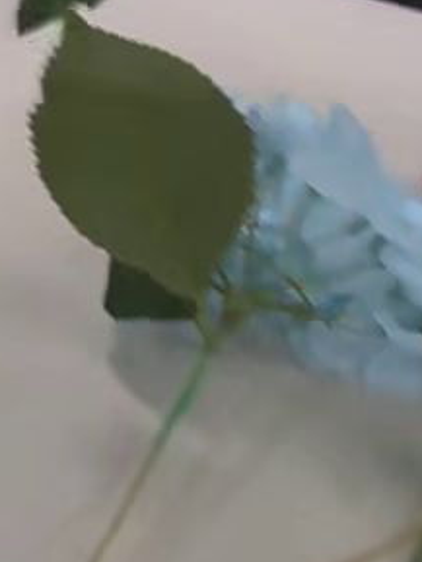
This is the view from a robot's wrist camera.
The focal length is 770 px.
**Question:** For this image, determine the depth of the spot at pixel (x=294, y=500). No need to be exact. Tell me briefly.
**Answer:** The camera is 320 millimetres from the spot at pixel (x=294, y=500).

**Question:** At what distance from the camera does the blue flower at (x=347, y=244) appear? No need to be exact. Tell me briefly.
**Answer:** The blue flower at (x=347, y=244) sits about 301 millimetres away.

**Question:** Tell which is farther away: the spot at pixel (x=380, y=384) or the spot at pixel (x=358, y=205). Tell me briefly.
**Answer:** It would be the spot at pixel (x=380, y=384).

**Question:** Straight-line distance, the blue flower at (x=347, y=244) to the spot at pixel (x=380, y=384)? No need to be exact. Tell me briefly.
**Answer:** It's about 80 millimetres.

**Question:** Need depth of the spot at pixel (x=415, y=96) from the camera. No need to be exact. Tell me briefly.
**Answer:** 470 millimetres from the camera.

